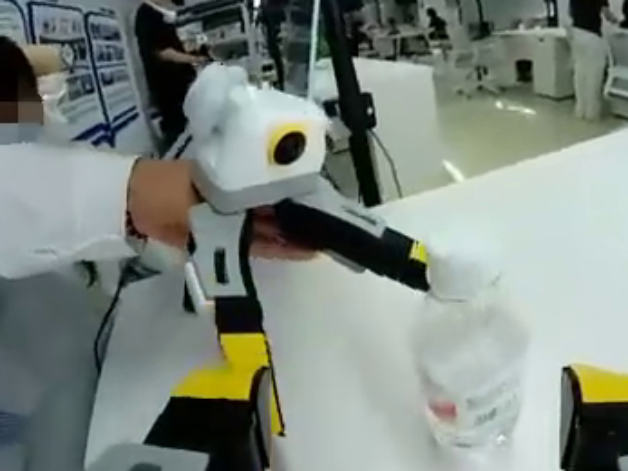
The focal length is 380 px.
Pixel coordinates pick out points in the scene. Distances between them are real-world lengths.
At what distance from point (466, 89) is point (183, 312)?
185.09 inches

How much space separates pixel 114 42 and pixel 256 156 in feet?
14.130

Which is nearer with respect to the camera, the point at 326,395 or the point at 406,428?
the point at 406,428

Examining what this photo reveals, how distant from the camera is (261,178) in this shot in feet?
0.702

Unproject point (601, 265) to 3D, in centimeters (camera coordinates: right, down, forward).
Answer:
(29.8, 3.9, 32.0)

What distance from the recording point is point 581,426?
0.206 feet

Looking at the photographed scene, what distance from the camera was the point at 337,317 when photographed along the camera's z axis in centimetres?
38.6

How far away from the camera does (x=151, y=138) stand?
421.9cm

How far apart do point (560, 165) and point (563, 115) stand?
3.122m

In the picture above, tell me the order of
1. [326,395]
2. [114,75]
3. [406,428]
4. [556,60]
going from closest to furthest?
1. [406,428]
2. [326,395]
3. [556,60]
4. [114,75]

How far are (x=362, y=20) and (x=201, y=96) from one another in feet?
17.519

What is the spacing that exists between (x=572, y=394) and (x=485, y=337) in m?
0.074

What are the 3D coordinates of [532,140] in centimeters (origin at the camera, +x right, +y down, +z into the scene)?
(164.5, -71.8, 249.6)

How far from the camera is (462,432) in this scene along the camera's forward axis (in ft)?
0.603

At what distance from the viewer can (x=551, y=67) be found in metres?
3.139

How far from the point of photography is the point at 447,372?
0.528 ft

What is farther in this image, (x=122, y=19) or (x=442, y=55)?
(x=442, y=55)

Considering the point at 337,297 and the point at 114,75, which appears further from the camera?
the point at 114,75

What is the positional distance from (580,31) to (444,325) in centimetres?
354.7

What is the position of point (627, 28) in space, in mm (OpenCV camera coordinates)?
(2084, -1435, 1675)

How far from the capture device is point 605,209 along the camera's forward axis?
39.8 centimetres

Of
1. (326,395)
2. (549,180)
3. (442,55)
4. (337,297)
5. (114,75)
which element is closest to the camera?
(326,395)

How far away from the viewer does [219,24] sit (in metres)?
4.268
